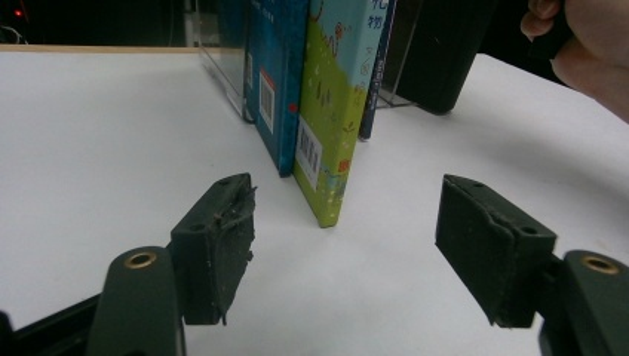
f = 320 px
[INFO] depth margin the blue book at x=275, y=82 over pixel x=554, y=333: 142 mm
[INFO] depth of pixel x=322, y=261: 176 mm
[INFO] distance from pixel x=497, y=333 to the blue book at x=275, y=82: 187 mm
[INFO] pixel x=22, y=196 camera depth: 172 mm
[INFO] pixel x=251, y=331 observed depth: 138 mm
